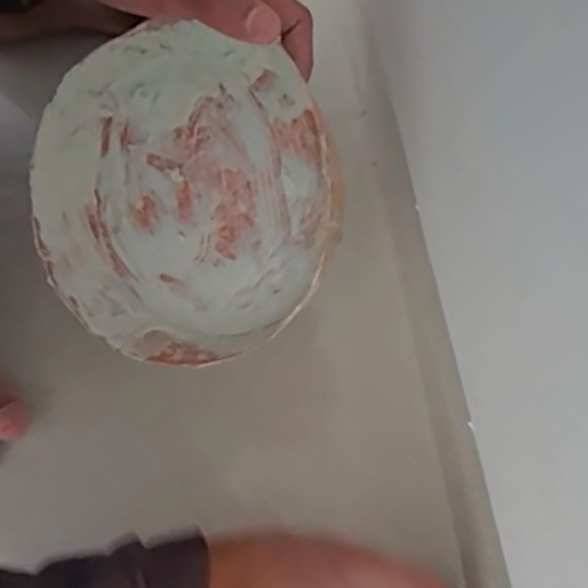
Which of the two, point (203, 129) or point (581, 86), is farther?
point (581, 86)

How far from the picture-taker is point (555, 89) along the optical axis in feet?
1.668

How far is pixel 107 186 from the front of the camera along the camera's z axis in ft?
1.358

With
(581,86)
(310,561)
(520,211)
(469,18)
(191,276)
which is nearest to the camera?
(310,561)

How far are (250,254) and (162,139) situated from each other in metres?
0.085

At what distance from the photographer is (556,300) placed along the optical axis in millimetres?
604

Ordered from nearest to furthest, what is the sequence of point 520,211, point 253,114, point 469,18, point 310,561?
point 310,561
point 253,114
point 469,18
point 520,211

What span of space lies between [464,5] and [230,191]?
29.3cm

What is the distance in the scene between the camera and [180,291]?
41.7 cm

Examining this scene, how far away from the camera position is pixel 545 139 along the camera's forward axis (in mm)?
542

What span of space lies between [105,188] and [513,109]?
0.346 metres

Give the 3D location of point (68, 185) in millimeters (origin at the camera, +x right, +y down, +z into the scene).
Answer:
(-133, -64, 399)

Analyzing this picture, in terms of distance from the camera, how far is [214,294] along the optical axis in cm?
40.7

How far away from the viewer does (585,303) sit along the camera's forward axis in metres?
0.582

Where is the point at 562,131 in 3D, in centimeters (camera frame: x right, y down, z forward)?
(21.8, -13.2, 52.4)

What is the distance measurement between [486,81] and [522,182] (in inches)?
3.69

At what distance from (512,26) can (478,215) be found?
181 mm

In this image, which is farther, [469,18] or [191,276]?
[469,18]

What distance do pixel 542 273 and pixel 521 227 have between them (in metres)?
0.048

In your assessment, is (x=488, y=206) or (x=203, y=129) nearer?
(x=203, y=129)

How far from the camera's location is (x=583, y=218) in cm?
54.9

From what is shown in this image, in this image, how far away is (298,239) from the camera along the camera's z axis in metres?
0.377

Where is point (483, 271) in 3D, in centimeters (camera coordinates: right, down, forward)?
(19.0, -2.3, 65.1)
